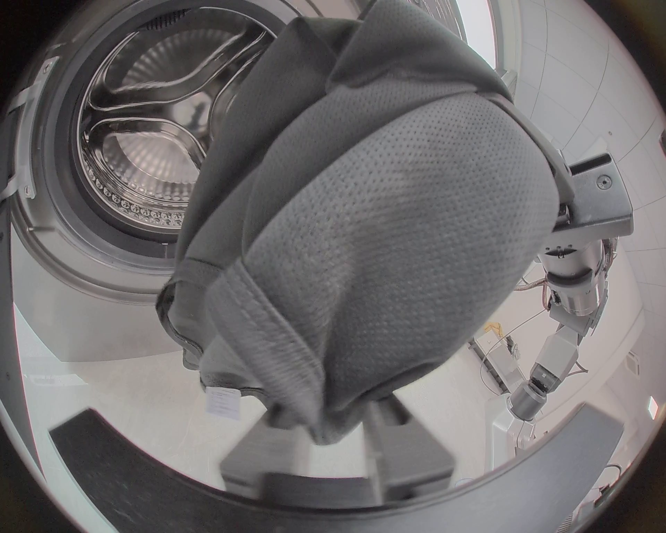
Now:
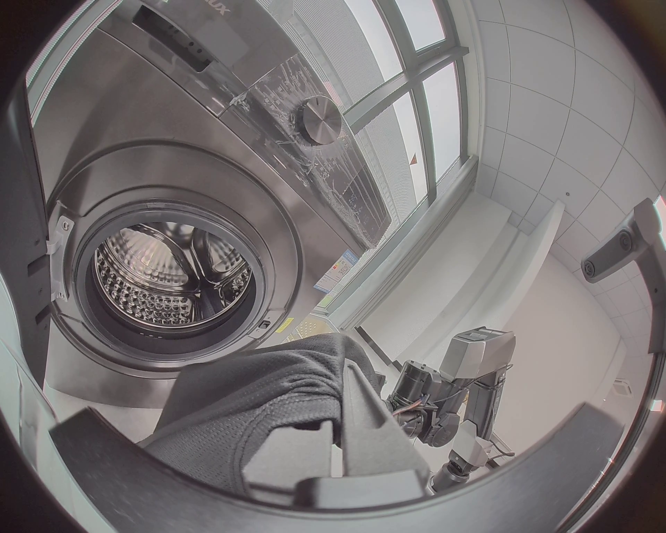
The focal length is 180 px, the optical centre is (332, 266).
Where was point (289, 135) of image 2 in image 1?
out of view
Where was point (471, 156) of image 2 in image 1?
[509, 71]
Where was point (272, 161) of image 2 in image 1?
out of view
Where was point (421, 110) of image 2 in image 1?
out of view
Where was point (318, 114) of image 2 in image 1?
out of view
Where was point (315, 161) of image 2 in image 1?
out of view
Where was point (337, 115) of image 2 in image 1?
out of view
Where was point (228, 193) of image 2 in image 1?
out of view
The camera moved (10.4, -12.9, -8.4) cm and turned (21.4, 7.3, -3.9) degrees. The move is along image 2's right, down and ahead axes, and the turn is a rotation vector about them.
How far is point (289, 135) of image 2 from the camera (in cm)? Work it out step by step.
In image 1: out of view, so can't triangulate
Depth by eye ≈ 17.2 cm
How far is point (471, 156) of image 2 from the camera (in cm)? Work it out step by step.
In image 1: (509, 71)
Lens distortion: too large to triangulate
Depth by eye ≈ 181.4 cm
